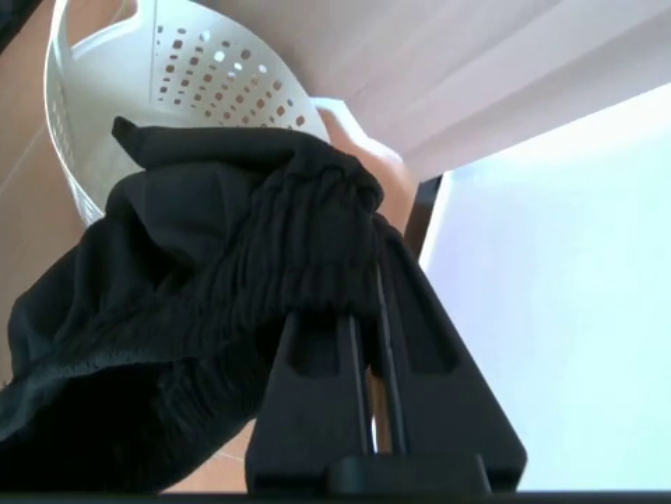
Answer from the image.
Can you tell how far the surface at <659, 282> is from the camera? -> The camera is 65.5 cm from the surface at <659, 282>.
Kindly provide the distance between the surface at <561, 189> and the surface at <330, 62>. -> Roughly 55.1 cm in a straight line.
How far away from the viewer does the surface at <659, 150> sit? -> Estimated at 74.3 cm.
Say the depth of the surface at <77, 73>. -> Somewhere near 58.6 cm.
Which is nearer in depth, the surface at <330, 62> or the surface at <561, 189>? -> Going with the surface at <561, 189>.
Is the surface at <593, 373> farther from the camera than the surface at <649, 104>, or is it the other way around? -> Farther: the surface at <649, 104>
